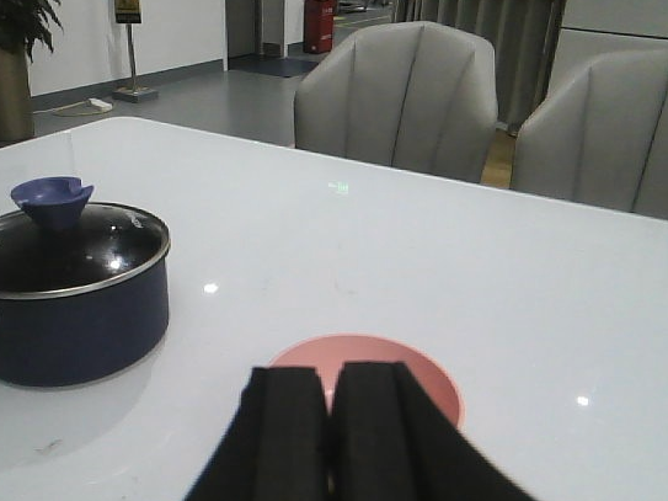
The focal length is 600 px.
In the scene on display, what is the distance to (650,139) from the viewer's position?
121.8 cm

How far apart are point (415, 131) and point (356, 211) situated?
0.67 metres

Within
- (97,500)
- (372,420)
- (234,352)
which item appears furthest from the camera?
(234,352)

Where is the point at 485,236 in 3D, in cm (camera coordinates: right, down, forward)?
(19.0, -1.7, 77.0)

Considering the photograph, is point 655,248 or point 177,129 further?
point 177,129

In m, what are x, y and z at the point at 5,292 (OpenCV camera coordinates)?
(-0.235, 0.030, 0.430)

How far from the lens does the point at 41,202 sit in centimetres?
46.2

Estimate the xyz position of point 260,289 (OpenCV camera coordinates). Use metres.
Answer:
(-0.076, 0.041, 0.622)

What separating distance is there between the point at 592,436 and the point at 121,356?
365 millimetres

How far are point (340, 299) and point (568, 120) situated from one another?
81.9 centimetres

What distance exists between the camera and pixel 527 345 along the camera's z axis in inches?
22.12

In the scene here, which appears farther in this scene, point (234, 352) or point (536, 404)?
point (234, 352)

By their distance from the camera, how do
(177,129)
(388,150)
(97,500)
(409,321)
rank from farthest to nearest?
(388,150)
(177,129)
(409,321)
(97,500)

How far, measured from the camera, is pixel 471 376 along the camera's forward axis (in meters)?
0.52

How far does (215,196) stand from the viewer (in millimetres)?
847

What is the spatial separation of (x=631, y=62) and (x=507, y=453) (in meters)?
1.04

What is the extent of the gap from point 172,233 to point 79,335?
0.29 metres

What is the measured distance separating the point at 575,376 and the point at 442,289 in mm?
162

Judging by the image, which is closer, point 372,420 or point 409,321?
point 372,420

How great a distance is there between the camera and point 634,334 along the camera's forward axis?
0.59 metres

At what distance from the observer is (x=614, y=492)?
0.41 meters

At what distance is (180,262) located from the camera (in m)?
0.66

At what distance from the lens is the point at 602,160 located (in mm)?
1240
